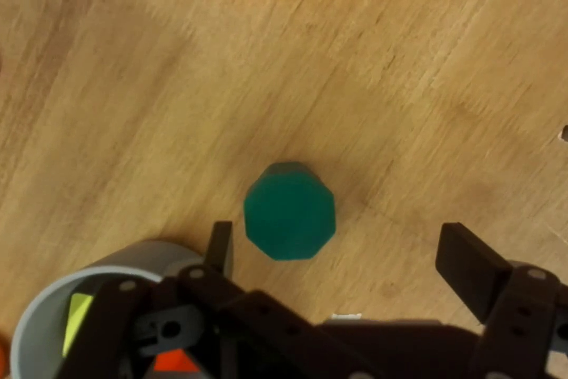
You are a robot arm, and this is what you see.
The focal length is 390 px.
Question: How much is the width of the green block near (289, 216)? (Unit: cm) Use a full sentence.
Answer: The real width of the green block near (289, 216) is roughly 3.9 centimeters.

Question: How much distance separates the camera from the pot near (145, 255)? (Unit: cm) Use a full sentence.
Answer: The pot near (145, 255) appears at a camera distance of 17.1 centimeters.

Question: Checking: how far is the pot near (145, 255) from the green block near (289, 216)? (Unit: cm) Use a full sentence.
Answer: The pot near (145, 255) and the green block near (289, 216) sit about 6.7 centimeters from each other.

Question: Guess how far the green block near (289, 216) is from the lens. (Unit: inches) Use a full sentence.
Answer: The camera is separated from the green block near (289, 216) by 6.1 inches.

